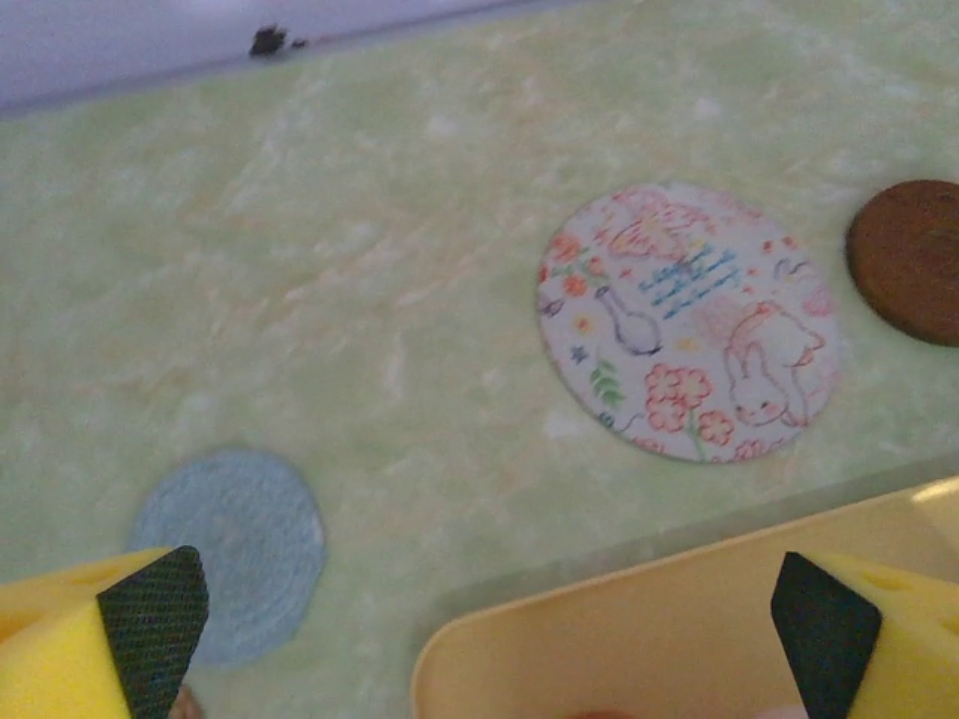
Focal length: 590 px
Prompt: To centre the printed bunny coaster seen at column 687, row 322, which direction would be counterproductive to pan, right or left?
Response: Left

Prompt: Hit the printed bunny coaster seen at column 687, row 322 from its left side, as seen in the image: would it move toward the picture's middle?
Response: No

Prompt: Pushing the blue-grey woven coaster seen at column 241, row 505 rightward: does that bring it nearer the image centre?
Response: Yes

